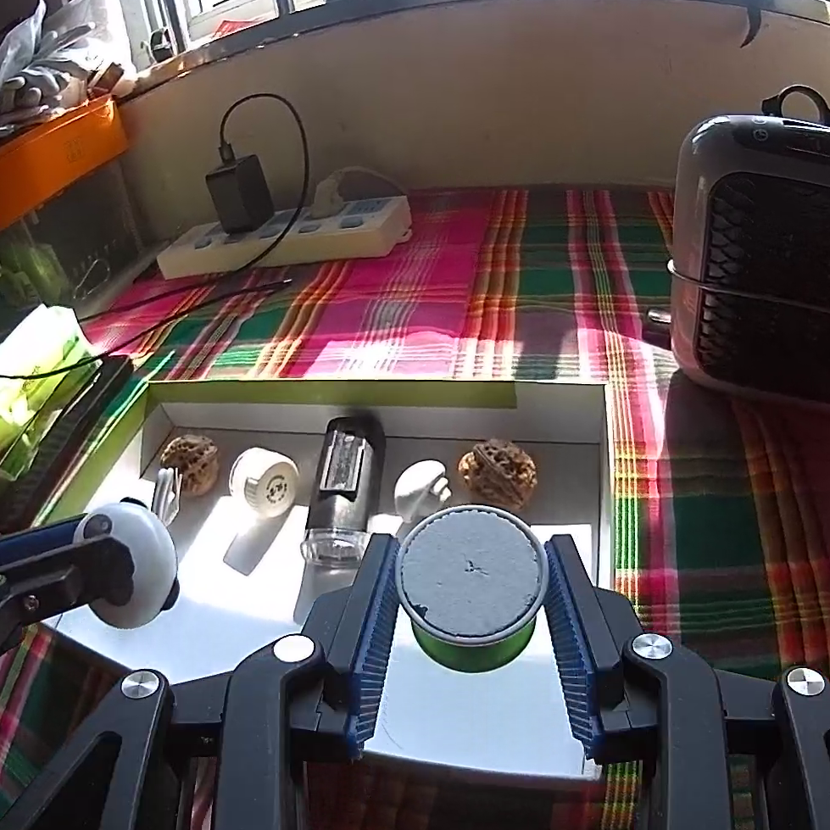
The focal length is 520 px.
Input: Am I right that the grey lid is wider than 2 cm? Return a boolean.
Output: True
Input: Please tell me the depth of the grey lid as seen from the camera. Roughly is fine.
Output: About 11 cm
